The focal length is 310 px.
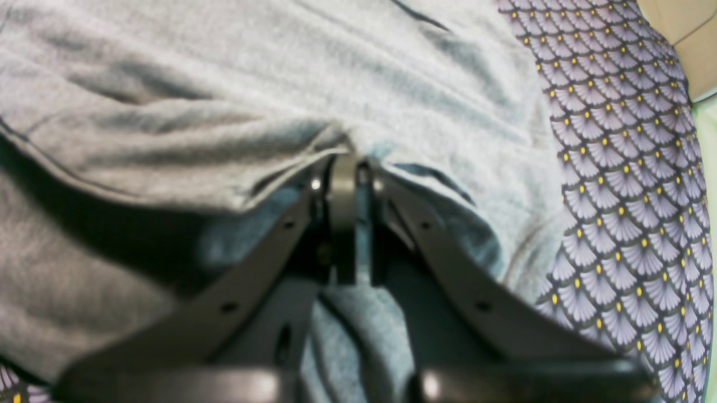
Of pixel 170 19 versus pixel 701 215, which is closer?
pixel 170 19

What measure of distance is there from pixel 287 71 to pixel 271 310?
0.157 meters

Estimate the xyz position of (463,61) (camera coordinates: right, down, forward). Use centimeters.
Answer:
(8.1, -10.9, 23.8)

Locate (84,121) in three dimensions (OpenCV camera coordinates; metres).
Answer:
(-0.119, -0.035, 0.132)

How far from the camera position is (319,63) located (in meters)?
0.198

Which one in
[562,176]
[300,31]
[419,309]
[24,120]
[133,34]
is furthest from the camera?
[562,176]

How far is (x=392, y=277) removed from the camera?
0.092 metres

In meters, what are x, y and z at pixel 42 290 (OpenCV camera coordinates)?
(-0.121, 0.033, 0.115)

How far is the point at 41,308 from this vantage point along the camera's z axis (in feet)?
0.372

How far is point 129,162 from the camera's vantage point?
0.132 m

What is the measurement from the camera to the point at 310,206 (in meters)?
0.092

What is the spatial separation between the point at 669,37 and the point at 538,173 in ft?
1.219

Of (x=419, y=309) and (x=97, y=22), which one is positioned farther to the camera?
(x=97, y=22)

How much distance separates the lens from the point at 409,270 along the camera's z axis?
80 millimetres

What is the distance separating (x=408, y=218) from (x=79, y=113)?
0.493ft

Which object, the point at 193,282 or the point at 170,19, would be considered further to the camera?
the point at 170,19

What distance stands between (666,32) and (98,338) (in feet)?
2.110

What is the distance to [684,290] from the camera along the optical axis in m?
0.242

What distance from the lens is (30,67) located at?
13.5 centimetres

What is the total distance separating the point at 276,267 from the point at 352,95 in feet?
0.511

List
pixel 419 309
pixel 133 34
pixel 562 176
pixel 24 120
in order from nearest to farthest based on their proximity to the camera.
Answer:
pixel 419 309 < pixel 24 120 < pixel 133 34 < pixel 562 176

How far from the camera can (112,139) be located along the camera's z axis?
133mm

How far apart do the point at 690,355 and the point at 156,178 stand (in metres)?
0.372
